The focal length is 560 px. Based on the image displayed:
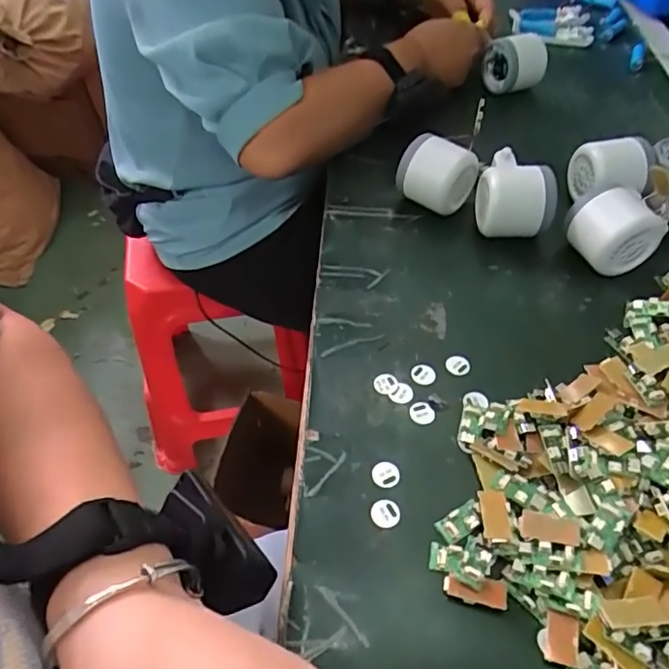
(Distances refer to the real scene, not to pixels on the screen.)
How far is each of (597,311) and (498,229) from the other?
0.364ft

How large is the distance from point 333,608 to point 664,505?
0.201m

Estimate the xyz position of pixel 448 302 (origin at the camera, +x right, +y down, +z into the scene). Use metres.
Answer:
(0.093, -0.026, 0.457)

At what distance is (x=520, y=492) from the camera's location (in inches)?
13.27

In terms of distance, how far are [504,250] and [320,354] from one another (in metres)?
0.209

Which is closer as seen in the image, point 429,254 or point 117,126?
point 429,254

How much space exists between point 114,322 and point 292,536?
1301 millimetres

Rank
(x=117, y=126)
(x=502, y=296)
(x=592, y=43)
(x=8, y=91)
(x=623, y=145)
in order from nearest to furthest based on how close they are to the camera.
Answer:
(x=502, y=296), (x=623, y=145), (x=117, y=126), (x=592, y=43), (x=8, y=91)

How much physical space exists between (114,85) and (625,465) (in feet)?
2.177

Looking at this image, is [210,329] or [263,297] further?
[210,329]

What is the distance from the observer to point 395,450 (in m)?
0.366

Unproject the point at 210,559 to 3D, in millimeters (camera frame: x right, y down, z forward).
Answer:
(-55, 99, 247)

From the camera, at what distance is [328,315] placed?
0.444 metres

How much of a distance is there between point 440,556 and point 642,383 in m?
0.191

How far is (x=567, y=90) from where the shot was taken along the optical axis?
75.2 centimetres

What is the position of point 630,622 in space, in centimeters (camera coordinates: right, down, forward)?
(14.8, 14.4, 28.0)

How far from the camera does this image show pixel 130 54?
592mm

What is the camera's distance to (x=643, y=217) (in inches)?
17.81

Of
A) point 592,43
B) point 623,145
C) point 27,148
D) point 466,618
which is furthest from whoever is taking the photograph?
point 27,148

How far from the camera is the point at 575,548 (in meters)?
0.309

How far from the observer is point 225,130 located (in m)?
0.604

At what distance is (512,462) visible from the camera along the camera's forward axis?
0.349 metres

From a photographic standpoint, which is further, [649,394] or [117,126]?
[117,126]
